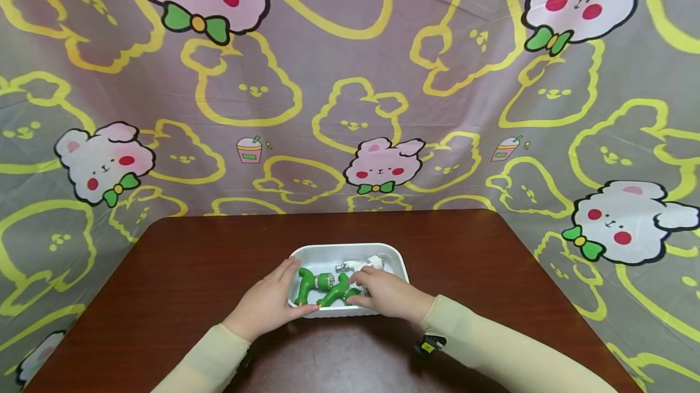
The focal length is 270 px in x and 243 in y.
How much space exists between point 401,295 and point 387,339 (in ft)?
0.476

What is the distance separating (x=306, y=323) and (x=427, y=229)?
419 millimetres

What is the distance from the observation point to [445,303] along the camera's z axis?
409 mm

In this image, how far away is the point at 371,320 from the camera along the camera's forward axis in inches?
20.98

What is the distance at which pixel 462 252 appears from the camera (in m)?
0.685

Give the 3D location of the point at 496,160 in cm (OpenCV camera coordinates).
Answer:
(38.2, -10.3, 69.8)

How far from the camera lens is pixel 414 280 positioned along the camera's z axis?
0.611 metres

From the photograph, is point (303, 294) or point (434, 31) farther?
point (303, 294)

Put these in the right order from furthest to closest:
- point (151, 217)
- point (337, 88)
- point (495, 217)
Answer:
point (495, 217), point (151, 217), point (337, 88)

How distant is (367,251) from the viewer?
63.9 cm

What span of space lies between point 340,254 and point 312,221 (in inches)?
6.73

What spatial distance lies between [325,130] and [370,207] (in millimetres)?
302

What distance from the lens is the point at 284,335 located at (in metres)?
0.503

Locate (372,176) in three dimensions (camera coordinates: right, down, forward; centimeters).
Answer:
(5.7, -5.5, 67.8)

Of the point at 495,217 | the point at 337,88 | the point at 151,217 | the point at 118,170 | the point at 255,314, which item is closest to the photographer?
the point at 255,314

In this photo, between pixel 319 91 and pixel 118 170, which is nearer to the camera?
pixel 319 91

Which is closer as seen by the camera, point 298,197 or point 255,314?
point 255,314

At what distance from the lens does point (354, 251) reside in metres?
0.638

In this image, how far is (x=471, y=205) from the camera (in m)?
0.832

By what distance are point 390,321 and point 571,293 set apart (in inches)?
15.58

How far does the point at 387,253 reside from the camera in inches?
24.40

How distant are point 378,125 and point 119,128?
1.797ft

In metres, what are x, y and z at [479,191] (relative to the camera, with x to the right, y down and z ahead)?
(0.373, -0.016, 0.774)
